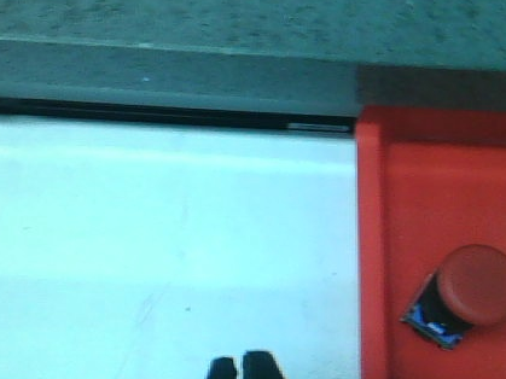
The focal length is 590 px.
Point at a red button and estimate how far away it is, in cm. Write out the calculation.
Position in the image: (480, 284)
Edge pixels: (460, 318), (500, 251)
Size in pixels = sqrt((500 - 460)**2 + (318 - 251)**2) = 78 px
Physical size ~ 3.7 cm
Distance = focal length * physical size / size in pixels = 590 * 3.7 / 78 = 28.0 cm
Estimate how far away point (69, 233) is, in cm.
36.0
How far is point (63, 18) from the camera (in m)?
0.297
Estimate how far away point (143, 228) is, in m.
0.363
